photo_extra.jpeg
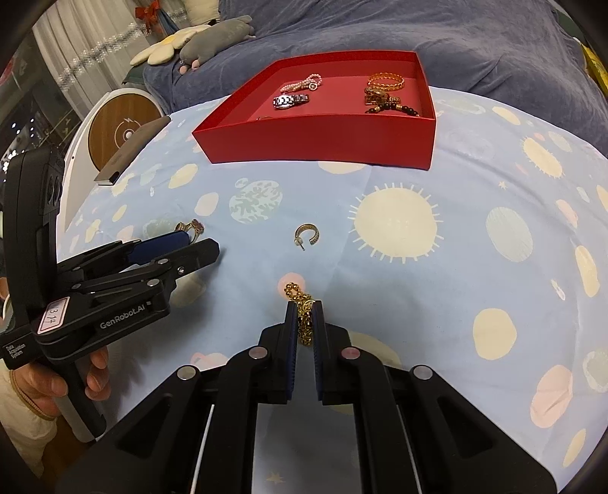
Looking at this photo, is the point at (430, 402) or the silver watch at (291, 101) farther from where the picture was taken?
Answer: The silver watch at (291, 101).
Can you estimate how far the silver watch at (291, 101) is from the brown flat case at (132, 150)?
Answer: Roughly 37.2 cm.
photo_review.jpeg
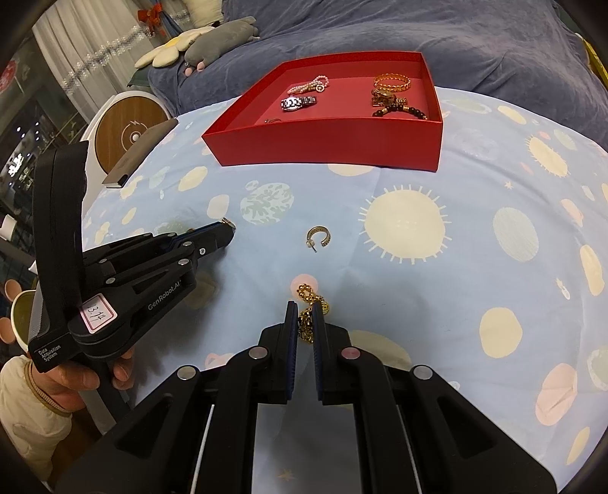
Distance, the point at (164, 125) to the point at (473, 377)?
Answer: Roughly 67.7 cm.
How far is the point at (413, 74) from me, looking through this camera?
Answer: Roughly 26.4 cm.
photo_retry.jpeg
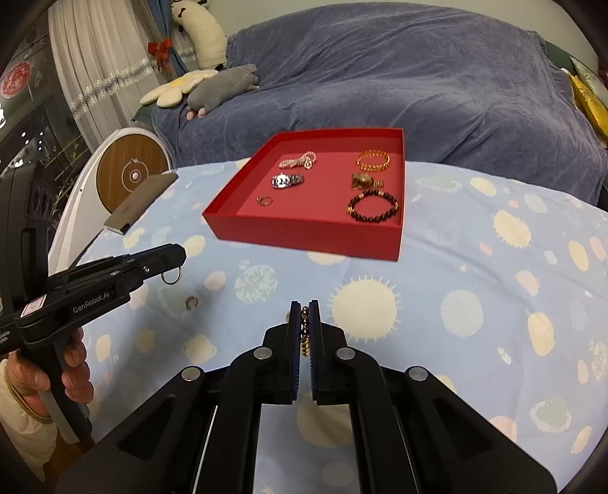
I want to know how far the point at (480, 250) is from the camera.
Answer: Roughly 20.9 cm.
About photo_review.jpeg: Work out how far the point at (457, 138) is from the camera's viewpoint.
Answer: Roughly 18.3 cm.
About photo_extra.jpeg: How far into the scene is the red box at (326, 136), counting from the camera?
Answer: Roughly 17.9 cm.
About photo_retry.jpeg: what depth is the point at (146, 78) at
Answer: Roughly 102.4 cm.
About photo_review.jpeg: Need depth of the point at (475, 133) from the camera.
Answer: Roughly 18.0 cm.
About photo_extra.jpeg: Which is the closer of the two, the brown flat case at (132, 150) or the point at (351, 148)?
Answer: The point at (351, 148).
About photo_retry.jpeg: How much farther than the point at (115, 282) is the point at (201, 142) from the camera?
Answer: Roughly 89.2 cm.
